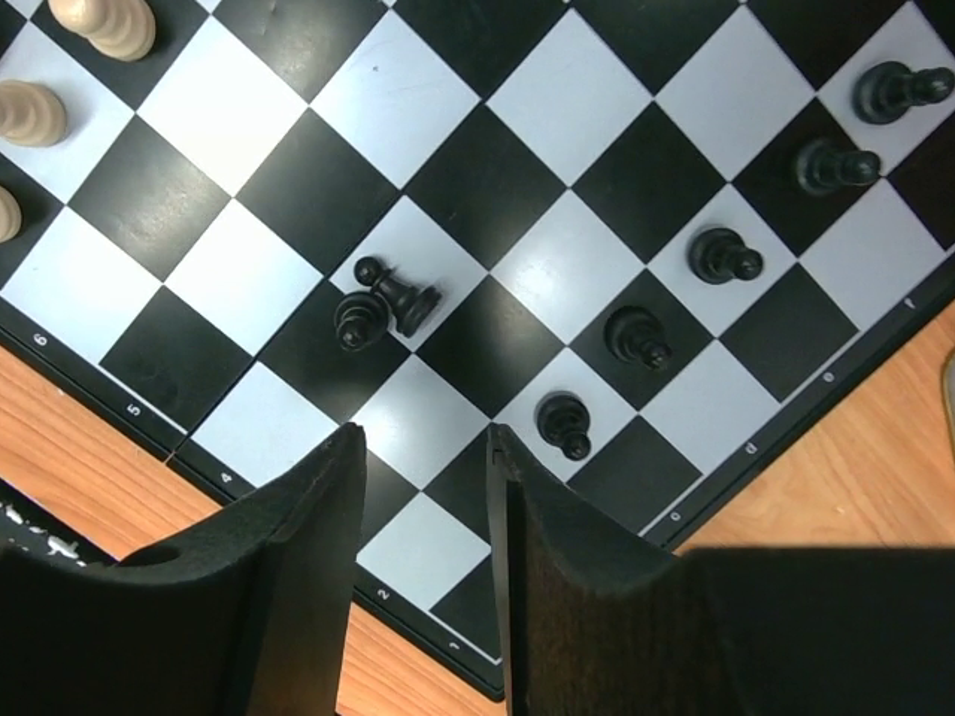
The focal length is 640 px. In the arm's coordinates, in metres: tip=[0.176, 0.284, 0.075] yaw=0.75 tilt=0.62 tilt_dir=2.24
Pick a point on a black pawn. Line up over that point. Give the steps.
Black pawn: at (411, 299)
Where the gripper would land: (423, 387)
Gap right in the image ≈ -0.002 m
Gap up in the image ≈ 0.028 m
Image right, in the arm's axes = (cos(yaw), sin(yaw)) = (cos(0.75), sin(0.75)) = (0.732, 0.682)
Image up, in the arm's axes = (-sin(yaw), cos(yaw)) = (-0.682, 0.732)
Move = gap right × image right + gap up × image up = -0.002 × (0.732, 0.682) + 0.028 × (-0.682, 0.732) = (-0.021, 0.019) m
Target = tip + move = (0.176, 0.284) + (-0.021, 0.019) = (0.155, 0.303) m
Length of the move = √((-0.021)² + 0.019²) = 0.028 m
Already lined up (within 0.02 m)? 0.028 ≥ 0.02, so no
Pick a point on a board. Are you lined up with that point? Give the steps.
Board: at (506, 145)
Where the gripper would land: (423, 387)
Gap right in the image ≈ 0.023 m
Gap up in the image ≈ 0.067 m
Image right, in the arm's axes = (cos(yaw), sin(yaw)) = (cos(0.75), sin(0.75)) = (0.732, 0.682)
Image up, in the arm's axes = (-sin(yaw), cos(yaw)) = (-0.682, 0.732)
Move = gap right × image right + gap up × image up = 0.023 × (0.732, 0.682) + 0.067 × (-0.682, 0.732) = (-0.029, 0.065) m
Target = tip + move = (0.176, 0.284) + (-0.029, 0.065) = (0.147, 0.349) m
Length of the move = √((-0.029)² + 0.065²) = 0.071 m
Lined up (within 0.02 m)? 0.071 ≥ 0.02, so no
